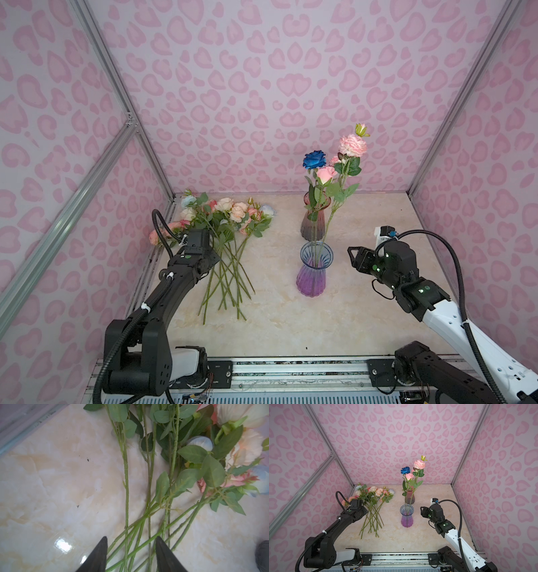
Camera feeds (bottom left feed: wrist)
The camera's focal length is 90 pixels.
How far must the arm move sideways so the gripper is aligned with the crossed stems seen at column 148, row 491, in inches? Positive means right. 1.6
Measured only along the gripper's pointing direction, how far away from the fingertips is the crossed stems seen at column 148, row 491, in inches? 4.6
